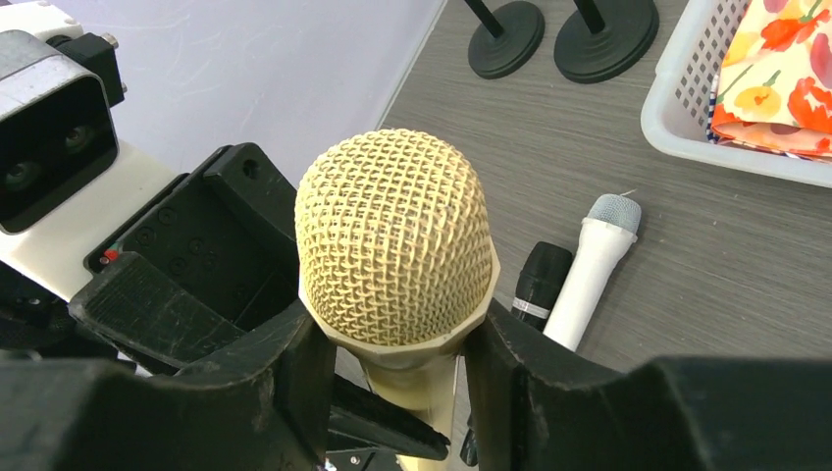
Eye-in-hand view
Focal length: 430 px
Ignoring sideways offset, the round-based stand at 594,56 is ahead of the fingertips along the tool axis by 376 mm.
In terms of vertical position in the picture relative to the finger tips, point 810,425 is further down.
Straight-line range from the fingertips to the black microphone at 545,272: 293 mm.
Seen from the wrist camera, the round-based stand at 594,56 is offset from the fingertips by 208 mm right.
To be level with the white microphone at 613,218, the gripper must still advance 173 mm.
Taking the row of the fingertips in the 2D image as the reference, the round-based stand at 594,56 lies above it.
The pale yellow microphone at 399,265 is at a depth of 82 mm.
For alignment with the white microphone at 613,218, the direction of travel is right.
